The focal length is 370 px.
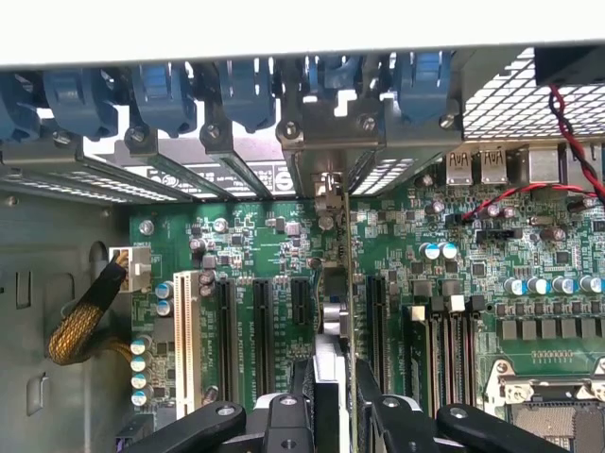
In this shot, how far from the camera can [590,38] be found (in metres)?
0.055

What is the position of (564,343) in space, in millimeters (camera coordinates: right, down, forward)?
(144, 61, 201)

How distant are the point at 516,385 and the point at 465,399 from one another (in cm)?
2.8

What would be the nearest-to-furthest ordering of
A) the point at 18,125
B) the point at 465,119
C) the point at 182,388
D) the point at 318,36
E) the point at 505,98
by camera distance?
1. the point at 318,36
2. the point at 18,125
3. the point at 505,98
4. the point at 465,119
5. the point at 182,388

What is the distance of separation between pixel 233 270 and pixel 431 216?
114 mm

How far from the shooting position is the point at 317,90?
95 millimetres

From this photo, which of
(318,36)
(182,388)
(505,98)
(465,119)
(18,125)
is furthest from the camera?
(182,388)

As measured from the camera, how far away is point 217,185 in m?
0.165

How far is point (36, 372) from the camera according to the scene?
0.484 feet

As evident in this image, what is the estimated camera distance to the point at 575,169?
175 millimetres

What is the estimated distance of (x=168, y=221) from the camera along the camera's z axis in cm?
20.9

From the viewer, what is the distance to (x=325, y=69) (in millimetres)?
89

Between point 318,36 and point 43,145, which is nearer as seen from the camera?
point 318,36

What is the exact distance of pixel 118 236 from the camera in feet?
0.692

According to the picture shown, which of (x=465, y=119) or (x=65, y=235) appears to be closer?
(x=465, y=119)

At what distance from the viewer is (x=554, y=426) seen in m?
0.198

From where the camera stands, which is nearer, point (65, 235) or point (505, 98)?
point (505, 98)

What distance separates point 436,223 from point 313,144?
0.427 ft

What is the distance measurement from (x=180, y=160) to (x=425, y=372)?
16.3cm

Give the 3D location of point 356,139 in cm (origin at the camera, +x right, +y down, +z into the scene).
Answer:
(1.4, -2.4, 9.7)

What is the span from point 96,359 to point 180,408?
0.049 m

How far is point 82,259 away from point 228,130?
4.97 inches

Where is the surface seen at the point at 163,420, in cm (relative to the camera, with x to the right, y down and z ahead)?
(-7.6, 10.4, 20.2)
